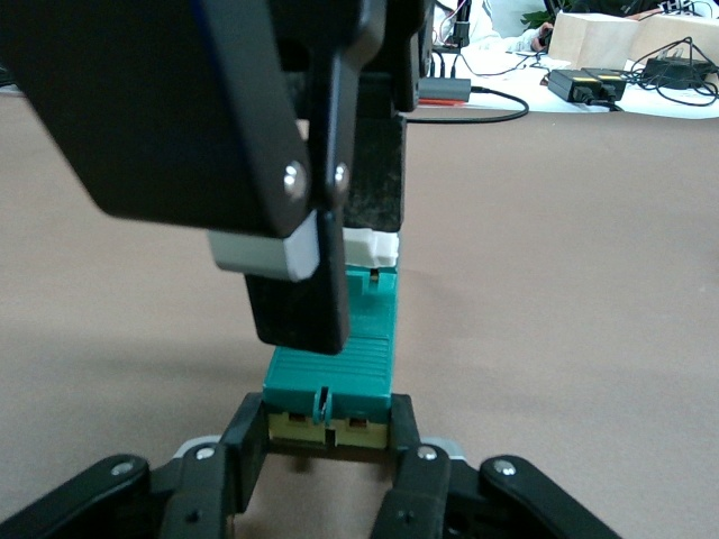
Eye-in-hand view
<question>Looking at this photo, what's the depth of point [469, 246]? A rough figure will do.</question>
<answer>28 cm.</answer>
<question>What's the z-distance of point [183, 85] from the camera? A rough figure will do.</question>
<answer>6 cm.</answer>
<question>Please tell me the depth of point [371, 90] as seen from the camera. A rough figure will do.</question>
<answer>15 cm.</answer>
